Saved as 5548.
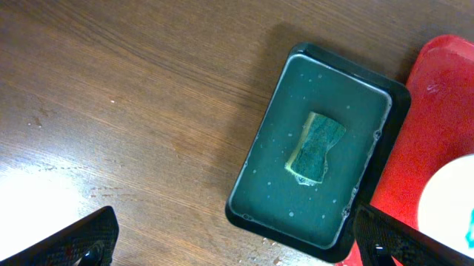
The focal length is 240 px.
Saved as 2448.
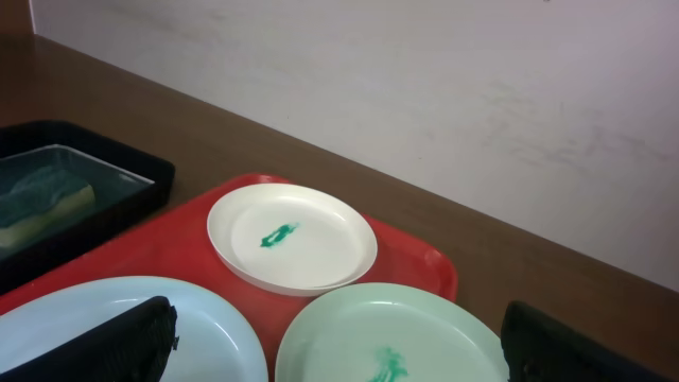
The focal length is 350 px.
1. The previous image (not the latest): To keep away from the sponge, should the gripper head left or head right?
left
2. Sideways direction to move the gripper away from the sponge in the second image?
right
